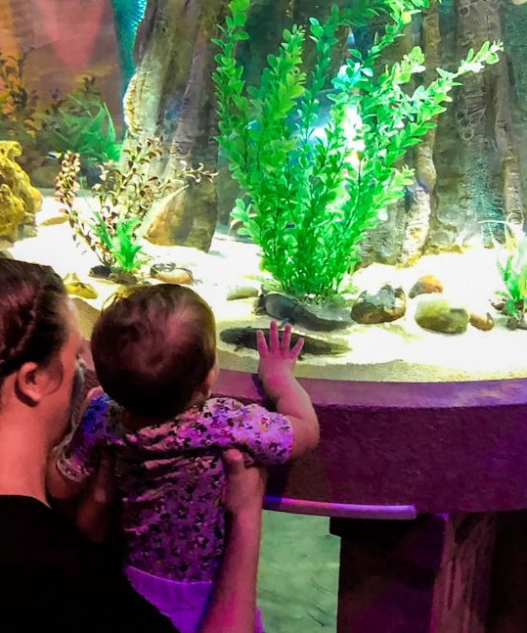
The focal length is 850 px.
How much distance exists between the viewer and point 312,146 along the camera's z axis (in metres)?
2.16

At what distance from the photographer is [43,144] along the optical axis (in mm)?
2569

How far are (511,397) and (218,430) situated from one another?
626 millimetres

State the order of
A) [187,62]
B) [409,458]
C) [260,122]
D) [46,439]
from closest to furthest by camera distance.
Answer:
1. [46,439]
2. [409,458]
3. [260,122]
4. [187,62]

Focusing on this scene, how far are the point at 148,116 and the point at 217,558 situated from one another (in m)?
1.44

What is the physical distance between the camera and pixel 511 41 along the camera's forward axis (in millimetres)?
2465

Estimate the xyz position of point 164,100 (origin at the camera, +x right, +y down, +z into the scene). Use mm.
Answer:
(-307, -671, 2605)

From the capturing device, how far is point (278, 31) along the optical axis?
2274 mm

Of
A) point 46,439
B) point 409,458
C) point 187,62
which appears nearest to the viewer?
point 46,439

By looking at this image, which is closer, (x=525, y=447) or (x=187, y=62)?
(x=525, y=447)

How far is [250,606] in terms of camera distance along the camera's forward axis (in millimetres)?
1581

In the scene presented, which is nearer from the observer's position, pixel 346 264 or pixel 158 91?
pixel 346 264

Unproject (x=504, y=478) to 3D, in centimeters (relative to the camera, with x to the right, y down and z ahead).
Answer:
(50, 34, 182)

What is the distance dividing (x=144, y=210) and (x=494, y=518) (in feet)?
4.17

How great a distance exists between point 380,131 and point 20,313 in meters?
1.05

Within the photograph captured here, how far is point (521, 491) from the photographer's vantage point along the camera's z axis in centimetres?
183

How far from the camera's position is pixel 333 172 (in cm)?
207

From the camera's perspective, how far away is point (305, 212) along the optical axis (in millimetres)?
2128

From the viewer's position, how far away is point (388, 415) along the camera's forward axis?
1734 millimetres

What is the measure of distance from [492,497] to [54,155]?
1.54 metres

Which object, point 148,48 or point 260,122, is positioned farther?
point 148,48

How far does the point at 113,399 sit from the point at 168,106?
51.1 inches

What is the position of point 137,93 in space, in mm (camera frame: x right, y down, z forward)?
(-393, -694, 2612)
